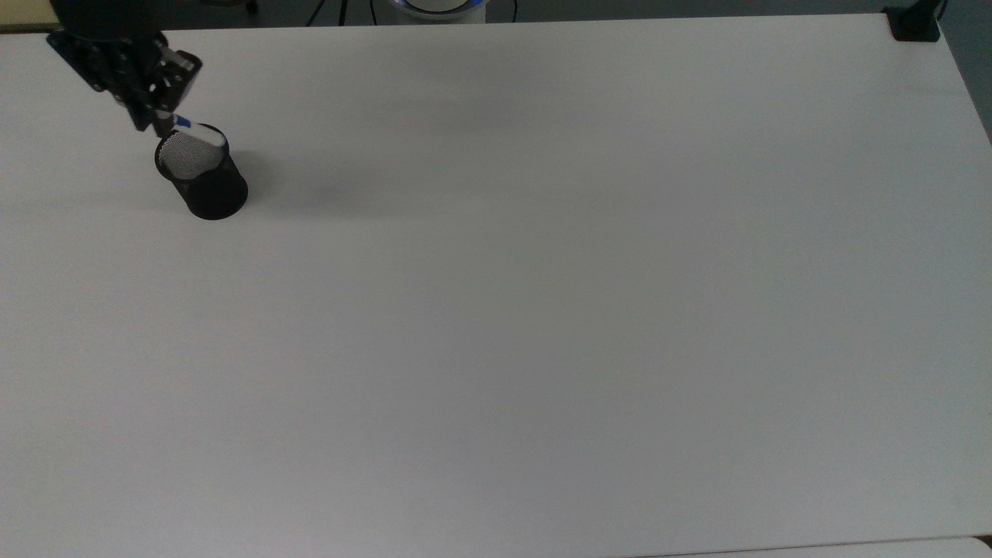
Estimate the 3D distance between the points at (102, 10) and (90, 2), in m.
0.01
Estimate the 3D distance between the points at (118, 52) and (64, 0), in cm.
6.1
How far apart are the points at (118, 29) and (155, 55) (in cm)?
3.7
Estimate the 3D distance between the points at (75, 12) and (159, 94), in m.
0.11
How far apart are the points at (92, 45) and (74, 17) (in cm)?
4.9
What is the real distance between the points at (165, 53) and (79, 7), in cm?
7.3
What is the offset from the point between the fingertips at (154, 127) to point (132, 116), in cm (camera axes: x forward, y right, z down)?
-2.3, -0.9, -0.5
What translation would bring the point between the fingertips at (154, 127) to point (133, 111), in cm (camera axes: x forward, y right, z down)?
-2.7, -0.6, -0.9
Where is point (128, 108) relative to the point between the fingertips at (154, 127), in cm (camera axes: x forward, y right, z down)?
-3.1, -0.9, -1.1
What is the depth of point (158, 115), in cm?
63.9
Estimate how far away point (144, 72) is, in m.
0.59
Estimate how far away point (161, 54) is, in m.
0.58
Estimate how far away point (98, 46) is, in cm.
57.3
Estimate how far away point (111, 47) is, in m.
0.58
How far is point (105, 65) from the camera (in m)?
0.59
